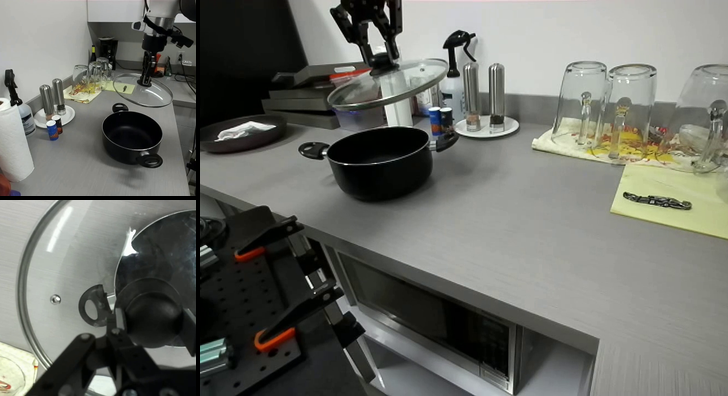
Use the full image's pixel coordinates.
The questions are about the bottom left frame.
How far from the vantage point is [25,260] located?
205 mm

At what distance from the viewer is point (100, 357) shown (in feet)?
0.380

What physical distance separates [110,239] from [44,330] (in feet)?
0.966

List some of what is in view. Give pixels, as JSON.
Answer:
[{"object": "lid", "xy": [62, 268]}]

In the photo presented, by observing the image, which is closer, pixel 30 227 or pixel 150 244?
pixel 150 244

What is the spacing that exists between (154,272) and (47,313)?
381mm

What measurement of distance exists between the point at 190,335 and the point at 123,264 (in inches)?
3.86

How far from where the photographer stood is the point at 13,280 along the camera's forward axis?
1.664 feet

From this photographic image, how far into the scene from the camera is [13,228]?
0.455m

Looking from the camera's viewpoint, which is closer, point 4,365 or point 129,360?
point 129,360

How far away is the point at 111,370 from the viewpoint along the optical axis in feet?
0.403

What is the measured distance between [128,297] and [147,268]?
0.052m

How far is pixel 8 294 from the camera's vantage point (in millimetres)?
527

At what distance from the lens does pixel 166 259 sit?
196 mm

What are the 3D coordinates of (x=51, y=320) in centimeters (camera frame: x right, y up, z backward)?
(-12.1, -5.8, -53.2)

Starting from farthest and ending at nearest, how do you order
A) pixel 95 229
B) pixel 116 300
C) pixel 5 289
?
pixel 5 289 > pixel 95 229 > pixel 116 300

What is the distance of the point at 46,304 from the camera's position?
516 millimetres

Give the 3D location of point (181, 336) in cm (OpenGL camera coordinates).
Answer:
(6.7, -3.1, -15.6)
